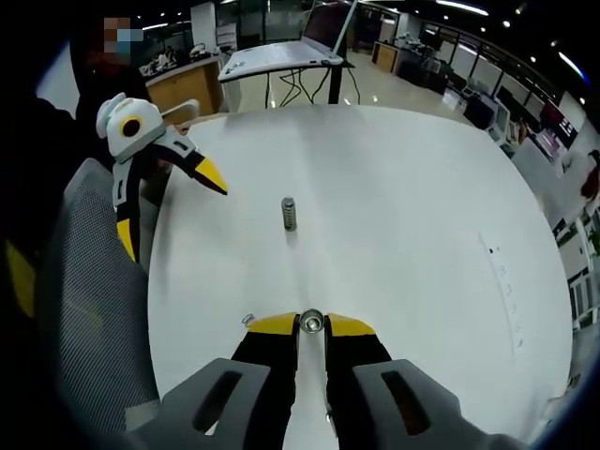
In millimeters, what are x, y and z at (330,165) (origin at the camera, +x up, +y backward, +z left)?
(110, -333, -40)

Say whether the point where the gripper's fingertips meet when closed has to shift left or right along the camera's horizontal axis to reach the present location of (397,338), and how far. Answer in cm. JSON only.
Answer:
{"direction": "right", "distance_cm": 10.5}

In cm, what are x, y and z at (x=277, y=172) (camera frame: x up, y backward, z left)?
(9.3, -32.0, 4.9)

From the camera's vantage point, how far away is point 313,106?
0.46m

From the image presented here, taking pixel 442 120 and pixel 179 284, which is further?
pixel 442 120

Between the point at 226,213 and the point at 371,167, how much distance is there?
261 millimetres

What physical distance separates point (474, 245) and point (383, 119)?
38.2cm

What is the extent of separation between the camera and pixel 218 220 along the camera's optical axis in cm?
27.0

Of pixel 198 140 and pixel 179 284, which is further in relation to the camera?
pixel 198 140

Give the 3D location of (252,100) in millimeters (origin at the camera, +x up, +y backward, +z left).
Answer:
(1585, -2024, 678)

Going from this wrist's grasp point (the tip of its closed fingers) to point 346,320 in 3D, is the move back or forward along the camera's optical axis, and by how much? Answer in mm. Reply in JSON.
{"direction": "back", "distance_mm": 24}

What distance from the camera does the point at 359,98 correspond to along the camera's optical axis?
2197mm

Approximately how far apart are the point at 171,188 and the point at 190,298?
8.46 inches

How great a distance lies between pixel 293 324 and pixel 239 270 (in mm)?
157

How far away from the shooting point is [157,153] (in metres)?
0.19

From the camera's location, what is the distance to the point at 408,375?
0.04m

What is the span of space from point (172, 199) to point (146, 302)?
182mm

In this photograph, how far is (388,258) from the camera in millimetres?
249

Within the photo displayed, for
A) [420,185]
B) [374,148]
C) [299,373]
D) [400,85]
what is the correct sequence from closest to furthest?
[299,373] → [420,185] → [374,148] → [400,85]

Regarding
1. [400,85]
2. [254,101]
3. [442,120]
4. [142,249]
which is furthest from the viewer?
[400,85]

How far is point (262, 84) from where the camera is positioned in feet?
7.62

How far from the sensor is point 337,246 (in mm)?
256

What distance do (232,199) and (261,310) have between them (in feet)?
0.57

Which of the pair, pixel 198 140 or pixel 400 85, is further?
pixel 400 85

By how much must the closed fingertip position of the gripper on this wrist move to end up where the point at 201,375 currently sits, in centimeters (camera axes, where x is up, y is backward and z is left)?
(1.3, 8.0, 3.9)

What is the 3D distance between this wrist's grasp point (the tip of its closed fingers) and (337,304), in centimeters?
10.1

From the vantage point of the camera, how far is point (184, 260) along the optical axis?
0.774 ft
